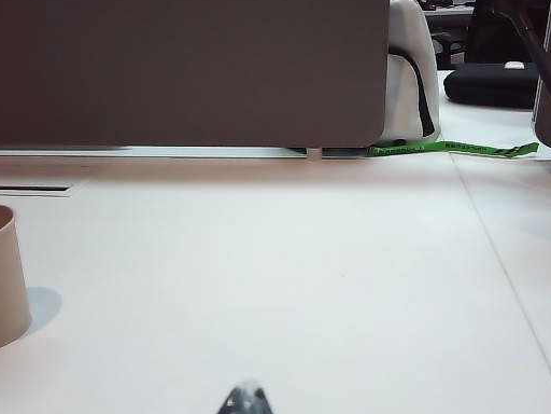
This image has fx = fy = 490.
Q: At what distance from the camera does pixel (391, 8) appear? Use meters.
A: 0.666 m
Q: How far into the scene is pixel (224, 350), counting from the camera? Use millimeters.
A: 360 mm
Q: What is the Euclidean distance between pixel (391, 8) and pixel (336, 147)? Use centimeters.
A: 20.3 cm
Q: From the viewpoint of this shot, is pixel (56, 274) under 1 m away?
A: Yes
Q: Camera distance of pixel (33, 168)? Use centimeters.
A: 74.8 cm
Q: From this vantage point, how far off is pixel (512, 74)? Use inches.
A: 35.9 in
